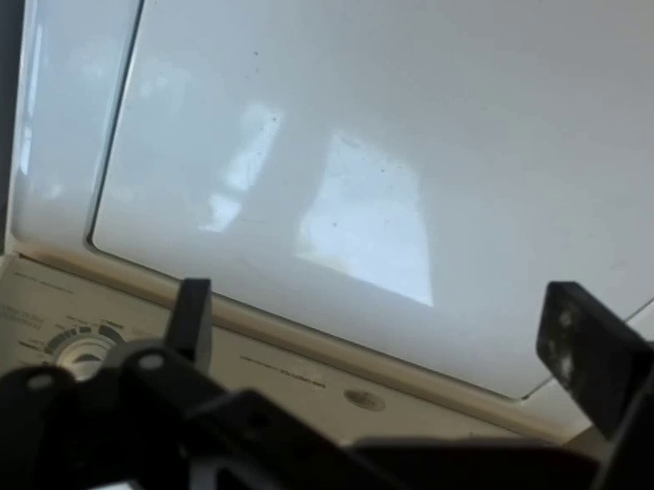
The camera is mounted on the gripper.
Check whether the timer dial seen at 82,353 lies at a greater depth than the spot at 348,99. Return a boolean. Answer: True
